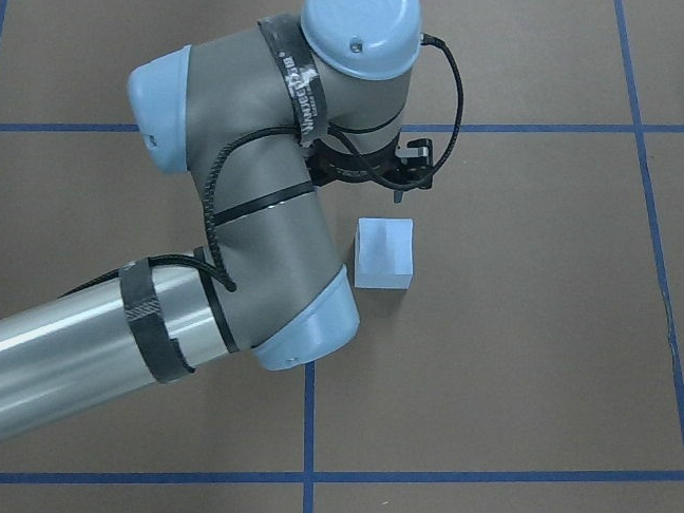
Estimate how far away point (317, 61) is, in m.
0.470
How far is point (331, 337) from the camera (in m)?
0.474
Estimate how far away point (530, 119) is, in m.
0.905
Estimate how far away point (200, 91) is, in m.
0.462
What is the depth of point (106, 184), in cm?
86.6
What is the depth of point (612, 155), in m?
0.893
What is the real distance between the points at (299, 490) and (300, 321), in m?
0.358
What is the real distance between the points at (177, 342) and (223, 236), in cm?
7.2
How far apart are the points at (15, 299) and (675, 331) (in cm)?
73.2
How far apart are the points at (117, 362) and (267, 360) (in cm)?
9.4
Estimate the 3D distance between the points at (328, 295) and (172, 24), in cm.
59.0
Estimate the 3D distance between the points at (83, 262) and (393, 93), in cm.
47.3
